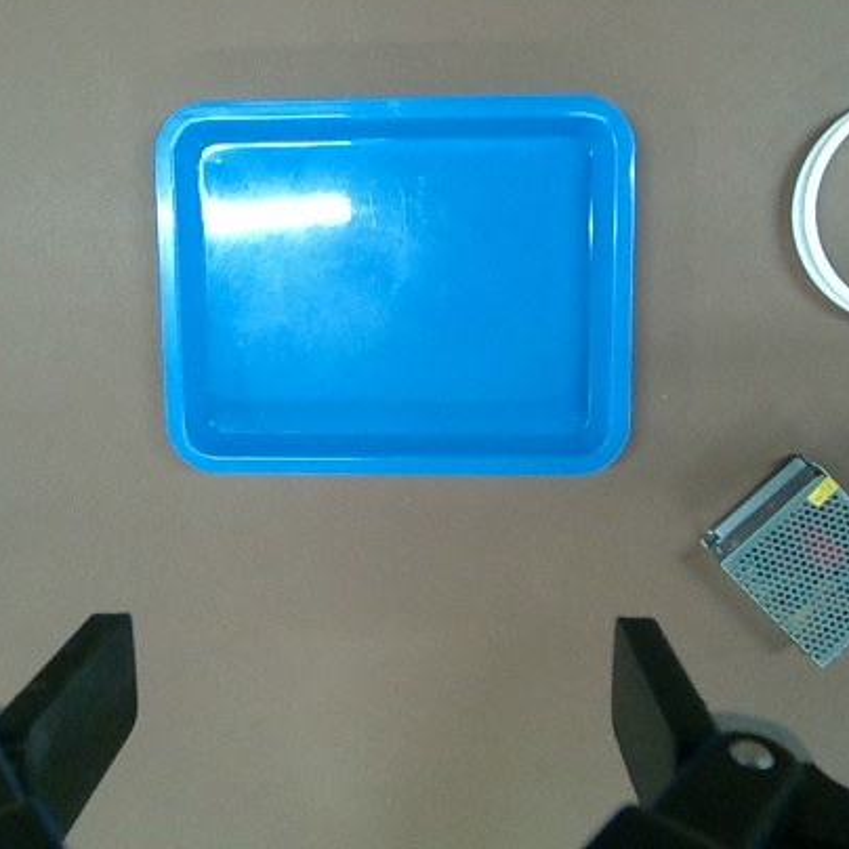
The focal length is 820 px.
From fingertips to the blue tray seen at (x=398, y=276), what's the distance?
Approximately 45.0 centimetres.
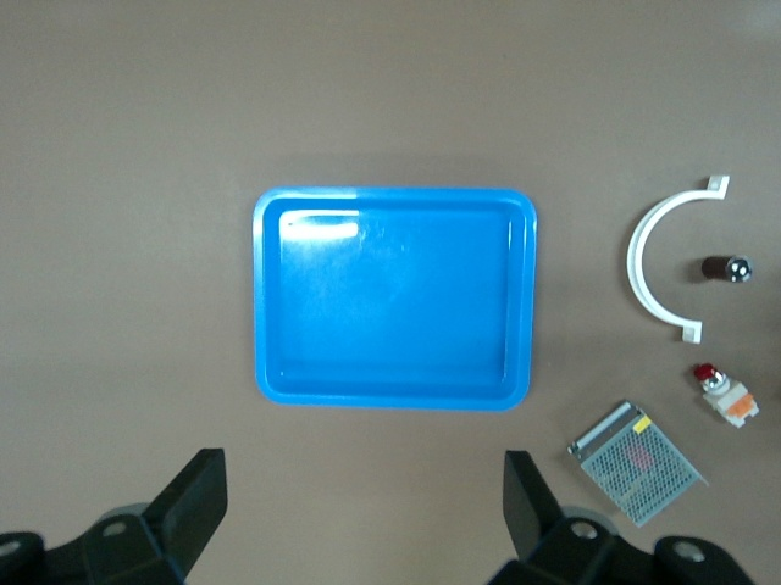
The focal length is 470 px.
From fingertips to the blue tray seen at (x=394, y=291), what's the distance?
Approximately 43.1 centimetres.
